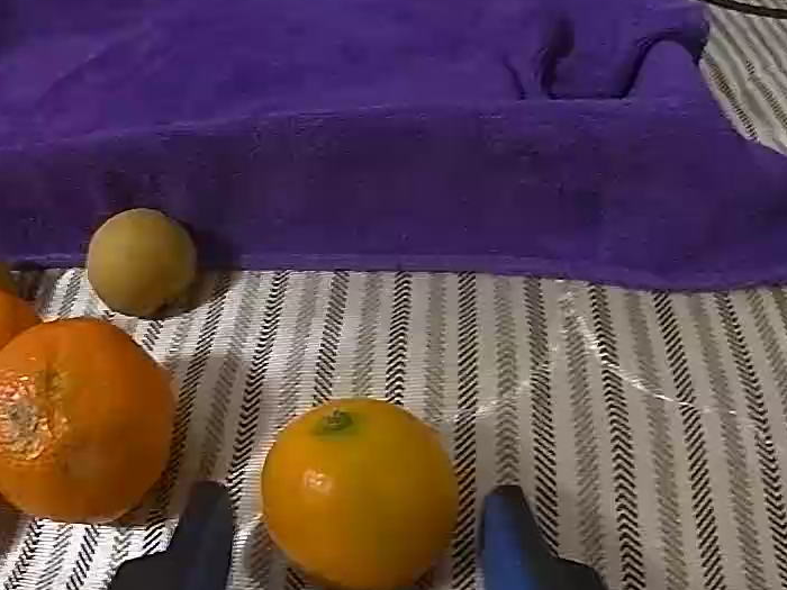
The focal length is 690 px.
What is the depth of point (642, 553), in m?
0.116
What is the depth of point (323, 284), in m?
0.174
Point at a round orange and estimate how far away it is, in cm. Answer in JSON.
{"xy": [74, 410], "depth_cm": 12.1}
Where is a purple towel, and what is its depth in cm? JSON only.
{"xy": [425, 80], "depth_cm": 21.6}
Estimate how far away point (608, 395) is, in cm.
14.0
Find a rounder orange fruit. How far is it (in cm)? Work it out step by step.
Position in the image: (355, 481)
Edge pixels: (261, 496), (455, 496)
Size in the image = 455 - 261 = 194 px
Actual size ~ 3.2 cm
Distance = focal length * actual size / size in the image = 690 * 3.2 / 194 = 11.4 cm
